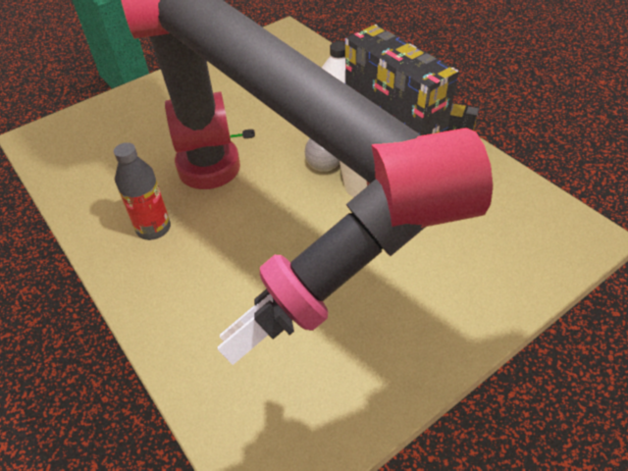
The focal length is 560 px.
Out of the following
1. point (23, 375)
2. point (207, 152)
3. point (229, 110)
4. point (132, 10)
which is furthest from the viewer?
point (23, 375)

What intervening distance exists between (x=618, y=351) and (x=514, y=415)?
33.7 cm

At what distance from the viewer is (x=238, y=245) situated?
86.6 centimetres

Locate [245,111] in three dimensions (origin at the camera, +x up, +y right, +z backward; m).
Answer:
(0.245, -0.135, -1.092)

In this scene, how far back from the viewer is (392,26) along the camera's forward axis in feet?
8.14

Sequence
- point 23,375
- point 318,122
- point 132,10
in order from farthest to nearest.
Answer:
1. point 23,375
2. point 132,10
3. point 318,122

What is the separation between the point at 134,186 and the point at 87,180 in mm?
235

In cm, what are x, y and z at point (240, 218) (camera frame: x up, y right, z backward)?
(2.8, -11.9, -90.4)

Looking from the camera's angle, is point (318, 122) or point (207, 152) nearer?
point (318, 122)

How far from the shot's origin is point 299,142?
1024mm

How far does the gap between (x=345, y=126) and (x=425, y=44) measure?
203.7 centimetres

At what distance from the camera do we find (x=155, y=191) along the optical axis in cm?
82.5

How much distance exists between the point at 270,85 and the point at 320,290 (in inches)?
8.35

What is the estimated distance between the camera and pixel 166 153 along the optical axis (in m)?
1.02

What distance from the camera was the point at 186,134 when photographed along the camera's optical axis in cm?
87.0

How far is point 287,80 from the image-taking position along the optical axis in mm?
546

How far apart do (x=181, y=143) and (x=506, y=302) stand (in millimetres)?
546

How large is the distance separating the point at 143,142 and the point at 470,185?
2.393 ft

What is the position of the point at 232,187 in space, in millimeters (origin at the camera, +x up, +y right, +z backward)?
(82, -141, -952)

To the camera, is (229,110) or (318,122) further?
(229,110)

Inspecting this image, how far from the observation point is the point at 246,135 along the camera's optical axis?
103.7 centimetres

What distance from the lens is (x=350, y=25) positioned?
2.51 meters

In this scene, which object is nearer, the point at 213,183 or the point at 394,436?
the point at 394,436
